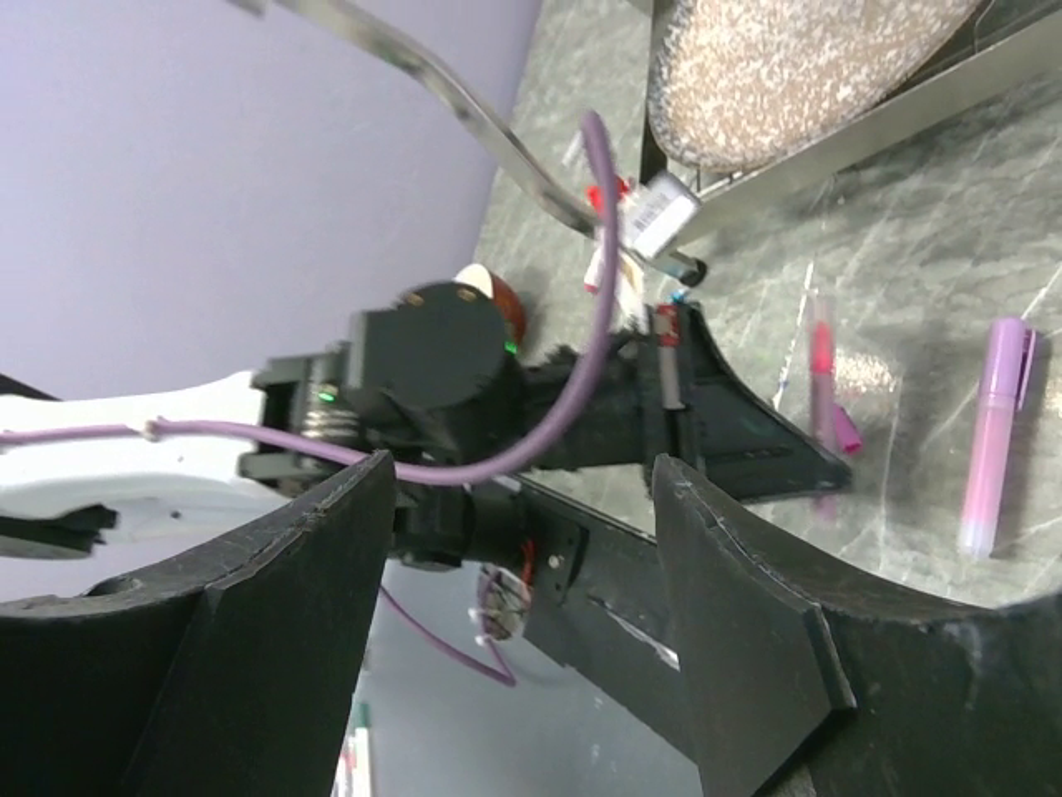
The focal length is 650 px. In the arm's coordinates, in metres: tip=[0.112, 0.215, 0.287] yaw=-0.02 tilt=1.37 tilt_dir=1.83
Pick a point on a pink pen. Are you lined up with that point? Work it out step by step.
Pink pen: pixel (1013, 341)
Spot straight below the gripper: (1018, 557)
Offset right in the picture ≈ 0.025 m
Offset up in the picture ≈ 0.098 m
Picture right, in the arm's axes = (cos(yaw), sin(yaw)) = (cos(-0.02), sin(-0.02)) = (1.000, -0.020)
Picture up, in the arm's axes = (-sin(yaw), cos(yaw)) = (0.020, 1.000)
Move = offset right * picture right + offset up * picture up = 0.025 * (1.000, -0.020) + 0.098 * (0.020, 1.000) = (0.027, 0.098) m
Target = tip + move = (0.112, 0.215) + (0.027, 0.098) = (0.139, 0.313) m
Distance to move = sqrt(0.027^2 + 0.098^2) = 0.102 m
Lined up (within 0.02 m)? 0.102 >= 0.02, so no
